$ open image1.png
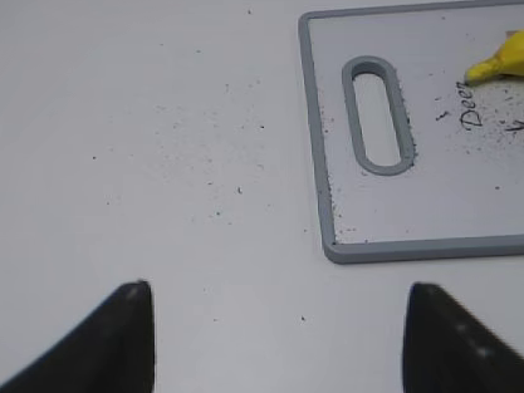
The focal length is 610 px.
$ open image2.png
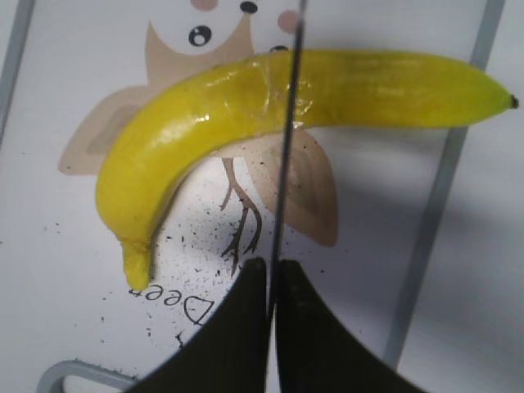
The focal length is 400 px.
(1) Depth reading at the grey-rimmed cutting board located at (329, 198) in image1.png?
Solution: 395 millimetres
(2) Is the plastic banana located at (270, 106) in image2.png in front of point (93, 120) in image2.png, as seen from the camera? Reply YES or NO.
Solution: YES
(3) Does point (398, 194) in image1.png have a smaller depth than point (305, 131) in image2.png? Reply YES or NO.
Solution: NO
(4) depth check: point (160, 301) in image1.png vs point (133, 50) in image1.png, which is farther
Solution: Point (133, 50) in image1.png
